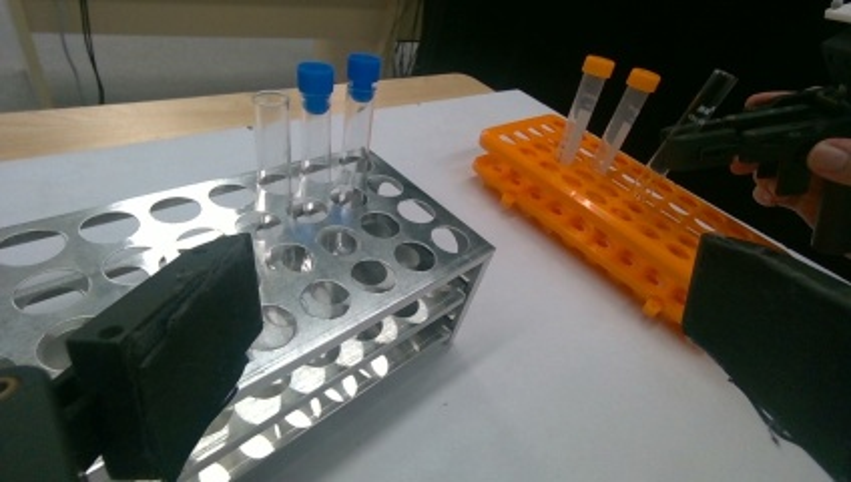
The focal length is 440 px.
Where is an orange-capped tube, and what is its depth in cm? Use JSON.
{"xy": [599, 67], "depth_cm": 31.7}
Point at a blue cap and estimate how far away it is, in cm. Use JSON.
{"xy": [314, 73], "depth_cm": 18.6}
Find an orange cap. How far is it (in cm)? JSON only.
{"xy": [643, 79], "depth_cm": 31.6}
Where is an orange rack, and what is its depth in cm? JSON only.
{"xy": [633, 233], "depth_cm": 30.5}
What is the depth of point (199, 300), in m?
0.069
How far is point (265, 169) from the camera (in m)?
0.201
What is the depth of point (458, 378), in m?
0.238
